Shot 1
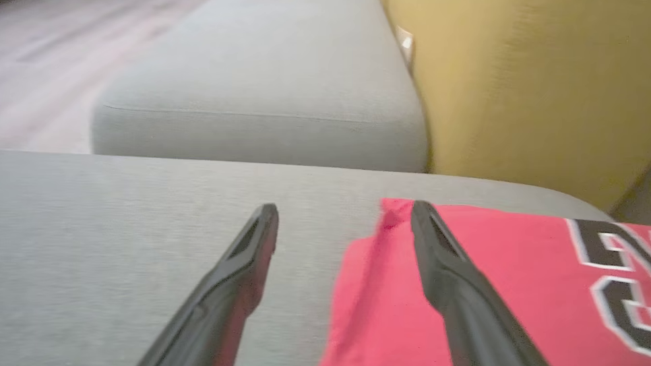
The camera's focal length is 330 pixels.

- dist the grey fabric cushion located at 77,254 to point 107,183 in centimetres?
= 9.5
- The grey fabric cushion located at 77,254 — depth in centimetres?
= 24.2
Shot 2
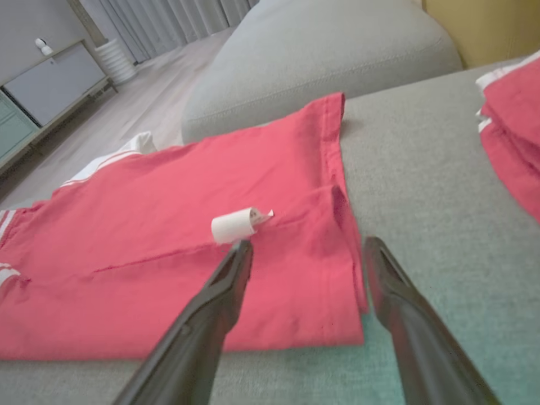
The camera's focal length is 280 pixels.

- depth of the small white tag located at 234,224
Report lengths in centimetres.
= 15.6
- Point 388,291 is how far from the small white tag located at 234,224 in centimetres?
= 9.9
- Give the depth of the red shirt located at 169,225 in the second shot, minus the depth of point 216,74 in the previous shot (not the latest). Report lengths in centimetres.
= -32.0
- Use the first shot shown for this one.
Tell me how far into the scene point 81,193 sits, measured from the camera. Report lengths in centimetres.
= 30.2
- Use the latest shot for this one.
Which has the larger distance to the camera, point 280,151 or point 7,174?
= point 7,174
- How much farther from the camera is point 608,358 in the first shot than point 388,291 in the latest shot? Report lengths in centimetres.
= 6.9
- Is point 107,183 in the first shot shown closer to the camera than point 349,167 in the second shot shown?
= No.
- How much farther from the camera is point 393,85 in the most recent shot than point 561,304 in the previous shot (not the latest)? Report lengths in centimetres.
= 29.5
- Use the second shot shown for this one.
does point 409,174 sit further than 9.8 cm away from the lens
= Yes.
